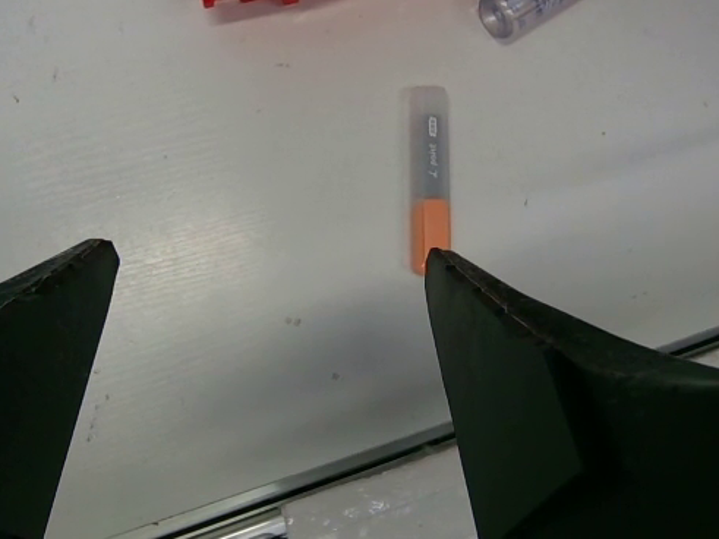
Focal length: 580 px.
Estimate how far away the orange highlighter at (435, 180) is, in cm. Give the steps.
Actual size ~ 2.2 cm
Edge pixels: (412, 180), (449, 180)
Size in pixels = 449 - 412 = 37 px
Depth = focal length * actual size / size in pixels = 580 * 2.2 / 37 = 34.5 cm
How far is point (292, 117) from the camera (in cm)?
36.3
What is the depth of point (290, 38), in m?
0.372
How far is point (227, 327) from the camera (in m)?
0.340
